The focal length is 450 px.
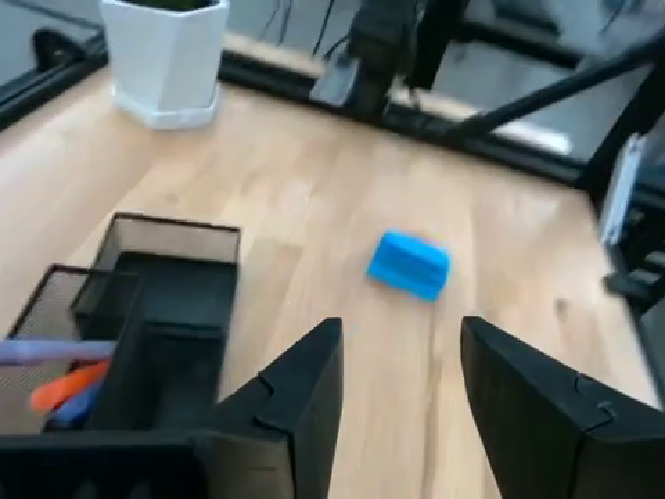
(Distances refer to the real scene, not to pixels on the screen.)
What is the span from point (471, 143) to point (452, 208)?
16.2cm

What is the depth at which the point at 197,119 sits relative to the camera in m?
0.574

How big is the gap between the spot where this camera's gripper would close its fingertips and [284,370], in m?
0.040

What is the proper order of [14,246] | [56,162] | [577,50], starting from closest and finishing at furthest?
[14,246] → [56,162] → [577,50]

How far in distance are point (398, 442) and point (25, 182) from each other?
0.431 meters

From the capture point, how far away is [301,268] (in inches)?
17.81

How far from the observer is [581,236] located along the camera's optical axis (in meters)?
0.597

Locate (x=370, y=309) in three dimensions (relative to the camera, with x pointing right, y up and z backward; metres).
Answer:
(0.037, -0.058, -0.432)

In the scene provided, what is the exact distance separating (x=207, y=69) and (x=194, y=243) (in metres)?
0.244

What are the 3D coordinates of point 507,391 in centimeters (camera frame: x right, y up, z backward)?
(3.1, -2.5, -7.7)

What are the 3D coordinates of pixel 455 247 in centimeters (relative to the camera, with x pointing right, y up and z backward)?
(14.6, 0.2, -52.5)

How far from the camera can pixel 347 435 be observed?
0.340m

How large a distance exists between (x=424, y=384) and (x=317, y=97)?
0.465m

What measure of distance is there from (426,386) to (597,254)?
34.8 centimetres

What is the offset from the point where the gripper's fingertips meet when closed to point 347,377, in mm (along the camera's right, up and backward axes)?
(-4, -87, -267)

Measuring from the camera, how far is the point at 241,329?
38.9cm

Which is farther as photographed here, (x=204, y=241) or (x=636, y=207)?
(x=636, y=207)

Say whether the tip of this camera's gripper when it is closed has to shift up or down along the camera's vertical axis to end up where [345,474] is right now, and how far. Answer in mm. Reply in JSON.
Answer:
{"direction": "down", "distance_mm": 142}

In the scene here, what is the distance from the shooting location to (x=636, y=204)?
0.678 metres

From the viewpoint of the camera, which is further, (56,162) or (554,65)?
(554,65)

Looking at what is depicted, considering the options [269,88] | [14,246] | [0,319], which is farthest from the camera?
[269,88]

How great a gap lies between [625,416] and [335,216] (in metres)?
0.467

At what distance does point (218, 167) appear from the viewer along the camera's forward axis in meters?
0.539

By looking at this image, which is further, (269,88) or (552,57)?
(552,57)

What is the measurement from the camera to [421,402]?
37.2 cm

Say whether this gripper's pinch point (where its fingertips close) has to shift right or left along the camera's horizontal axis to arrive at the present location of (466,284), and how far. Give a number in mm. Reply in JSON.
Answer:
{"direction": "right", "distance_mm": 130}

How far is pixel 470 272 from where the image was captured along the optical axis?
498 millimetres
